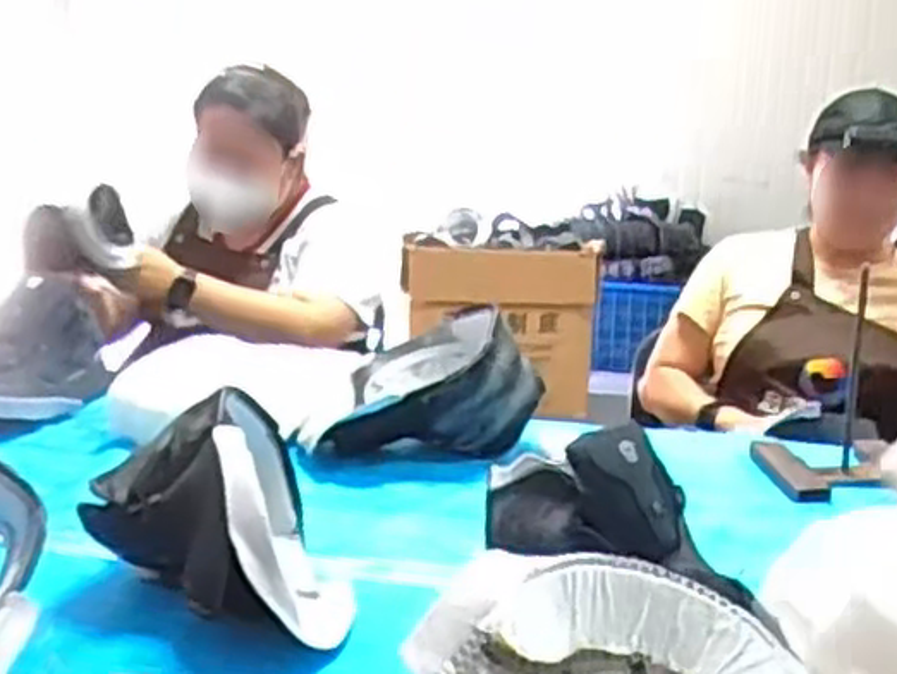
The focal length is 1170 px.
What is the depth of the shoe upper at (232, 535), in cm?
91.3
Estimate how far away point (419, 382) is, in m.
1.245
